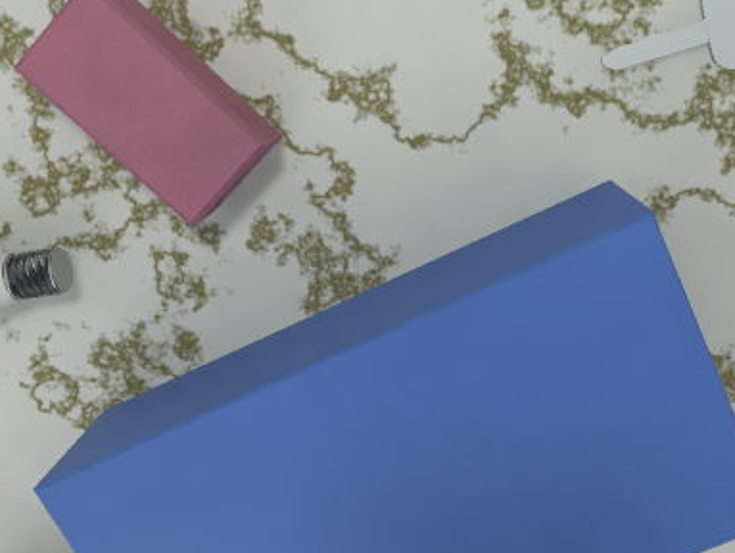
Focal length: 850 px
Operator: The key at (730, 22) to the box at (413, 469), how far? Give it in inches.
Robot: 5.9in.
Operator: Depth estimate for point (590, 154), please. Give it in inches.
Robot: 9.6in.
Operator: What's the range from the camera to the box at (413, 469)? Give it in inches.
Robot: 8.6in.
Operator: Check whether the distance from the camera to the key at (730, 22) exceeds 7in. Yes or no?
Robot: Yes.
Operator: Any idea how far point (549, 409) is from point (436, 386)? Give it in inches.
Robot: 1.2in.
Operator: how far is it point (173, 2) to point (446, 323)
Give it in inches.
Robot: 4.7in.
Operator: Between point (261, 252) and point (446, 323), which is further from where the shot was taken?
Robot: Point (261, 252).
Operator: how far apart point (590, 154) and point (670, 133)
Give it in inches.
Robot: 0.9in.
